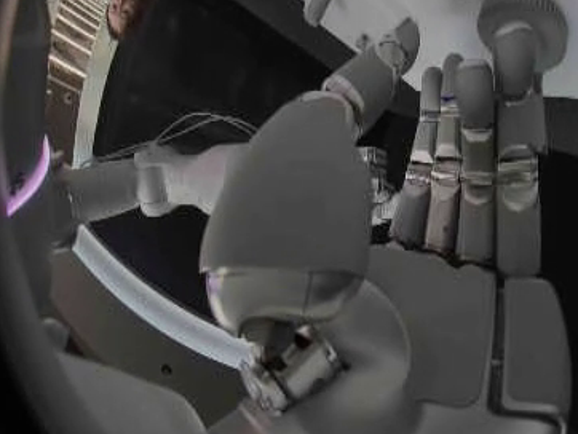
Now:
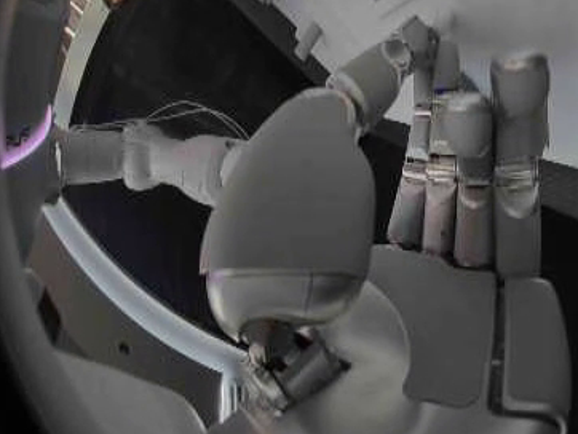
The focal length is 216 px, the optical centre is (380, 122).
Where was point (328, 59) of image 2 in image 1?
[345, 28]
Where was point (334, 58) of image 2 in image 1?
[352, 22]
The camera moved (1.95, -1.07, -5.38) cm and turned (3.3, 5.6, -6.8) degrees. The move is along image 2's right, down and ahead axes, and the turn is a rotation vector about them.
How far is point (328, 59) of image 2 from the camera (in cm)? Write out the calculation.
Match in image 1: (345, 28)
Lens distortion: too large to triangulate
Depth ≈ 31.0 cm
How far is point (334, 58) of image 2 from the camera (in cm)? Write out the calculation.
Match in image 1: (352, 22)
Lens distortion: too large to triangulate
Depth ≈ 29.1 cm
